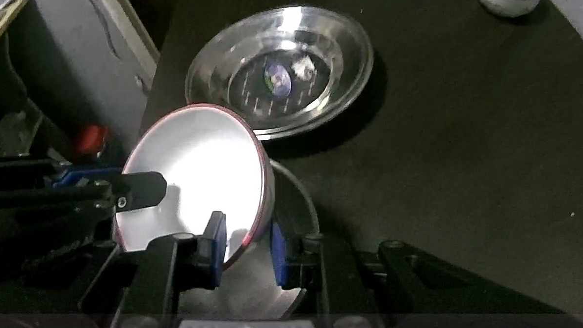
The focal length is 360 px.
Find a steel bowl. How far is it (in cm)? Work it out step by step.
Location: (289, 69)
Edge pixels: (187, 100), (371, 47)
Apparent size = √((371 − 187)² + (100 − 47)²) = 191 px
Physical size ≈ 16.4 cm
Distance from the camera = focal length × physical size / apparent size = 360 × 16.4 / 191 = 30.9 cm
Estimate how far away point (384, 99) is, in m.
0.289
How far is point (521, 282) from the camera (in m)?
0.165
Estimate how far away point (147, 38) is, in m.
1.162
